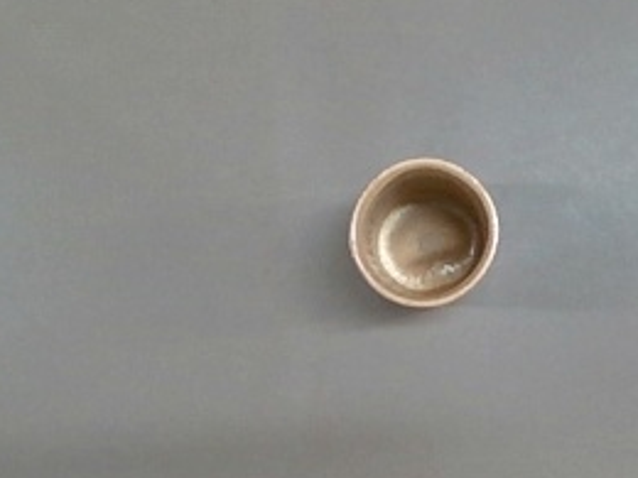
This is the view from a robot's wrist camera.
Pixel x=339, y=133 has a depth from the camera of 0.660 metres.
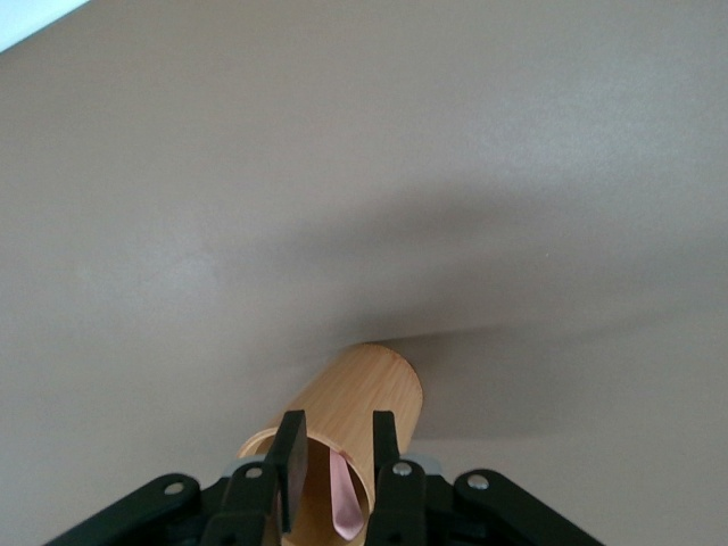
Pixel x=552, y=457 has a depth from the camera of 0.314 metres.
